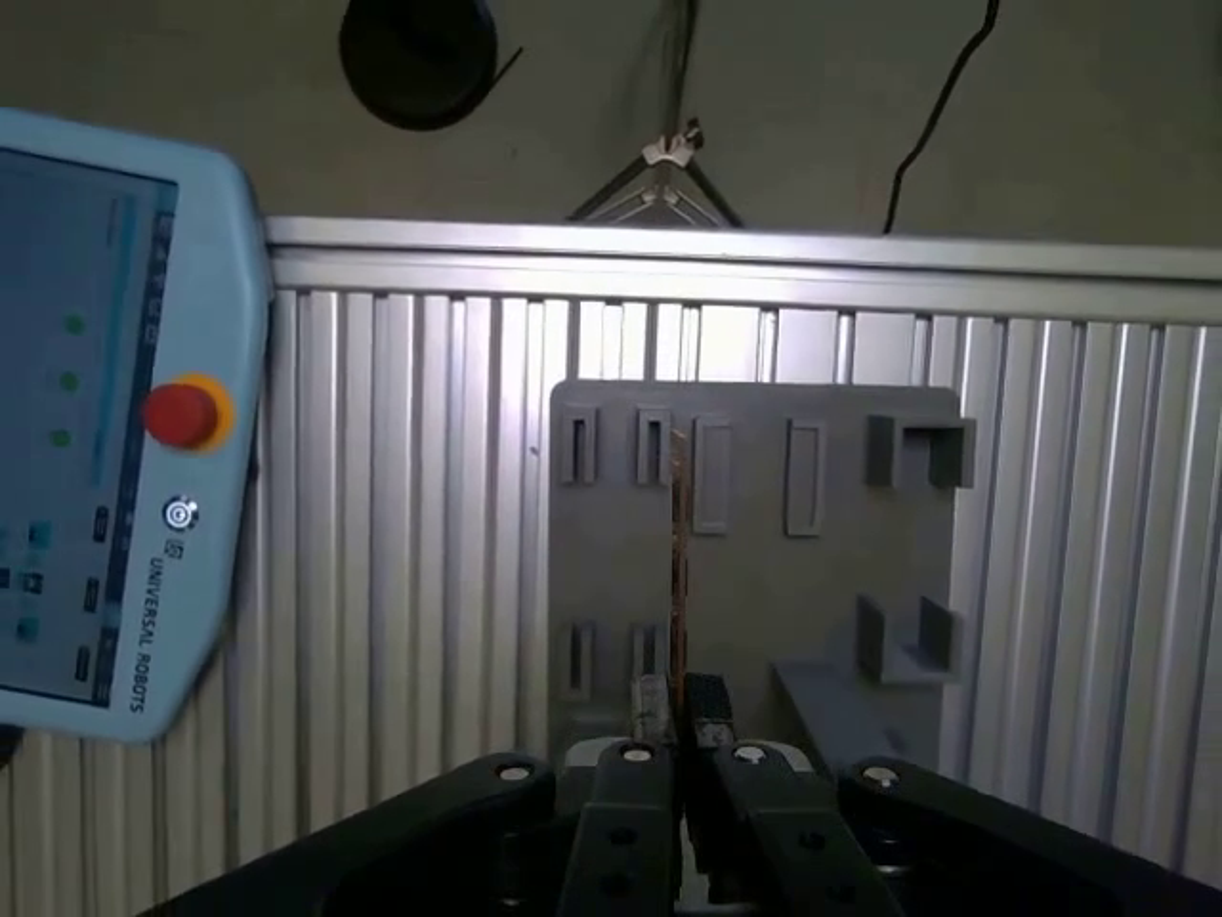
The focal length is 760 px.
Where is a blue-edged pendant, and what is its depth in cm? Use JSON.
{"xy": [96, 423], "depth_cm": 36.2}
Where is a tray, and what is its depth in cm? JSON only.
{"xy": [764, 537], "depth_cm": 38.5}
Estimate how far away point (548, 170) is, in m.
1.166
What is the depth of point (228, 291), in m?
0.352
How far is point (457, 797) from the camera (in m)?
0.101
